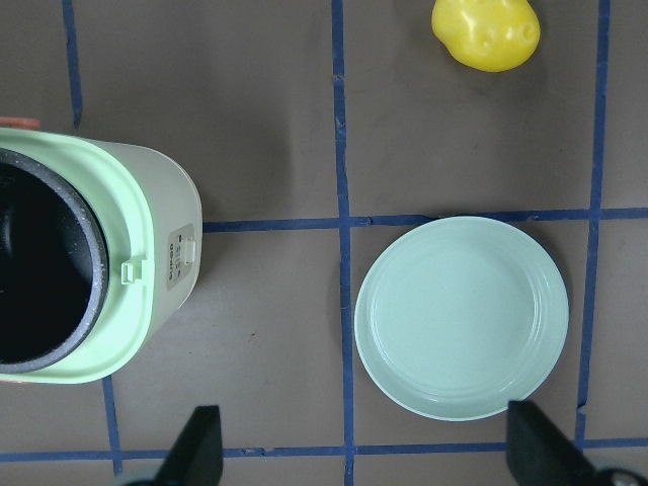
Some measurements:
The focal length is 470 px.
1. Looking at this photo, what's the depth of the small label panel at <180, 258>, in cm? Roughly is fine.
35 centimeters.
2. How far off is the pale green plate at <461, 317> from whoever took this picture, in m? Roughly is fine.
0.46 meters.
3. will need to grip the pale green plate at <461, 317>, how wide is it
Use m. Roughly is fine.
0.20 meters.
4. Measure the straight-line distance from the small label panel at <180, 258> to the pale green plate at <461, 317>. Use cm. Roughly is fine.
27 centimeters.
